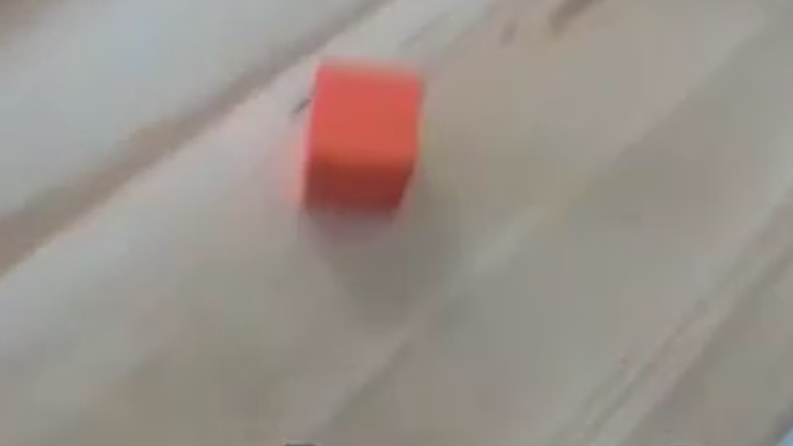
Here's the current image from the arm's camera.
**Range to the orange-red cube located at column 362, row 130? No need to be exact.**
0.24 metres

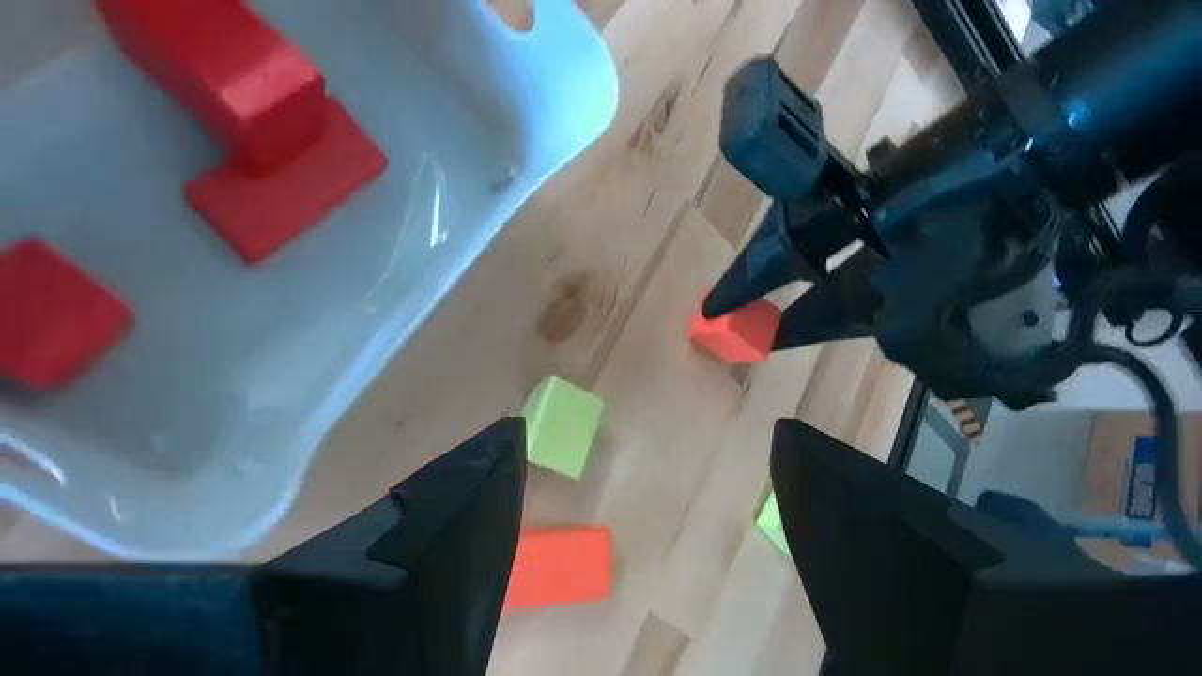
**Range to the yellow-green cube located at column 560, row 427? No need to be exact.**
0.26 metres

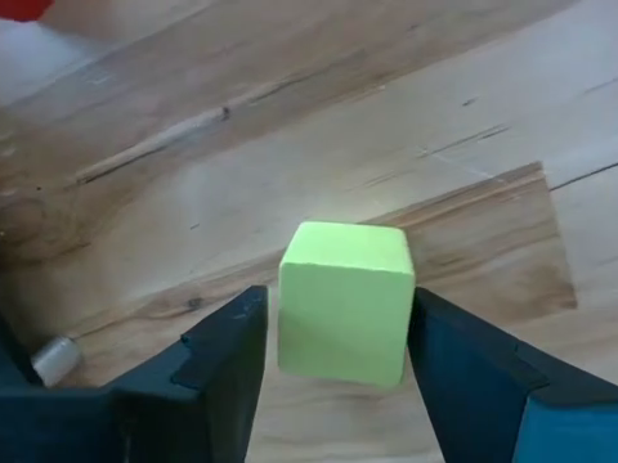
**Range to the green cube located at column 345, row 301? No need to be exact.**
0.09 metres

